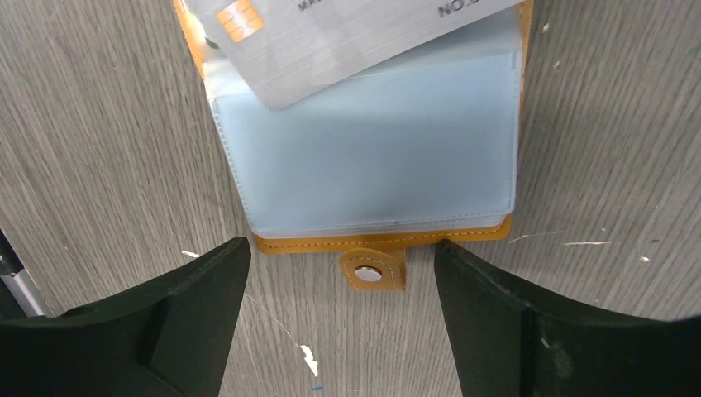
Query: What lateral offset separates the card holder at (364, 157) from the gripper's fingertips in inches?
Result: 0.4 in right
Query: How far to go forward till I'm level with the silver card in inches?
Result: Roughly 0.5 in
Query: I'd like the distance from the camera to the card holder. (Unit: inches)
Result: Roughly 4.5 in
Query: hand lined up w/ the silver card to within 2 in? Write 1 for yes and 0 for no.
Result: 0
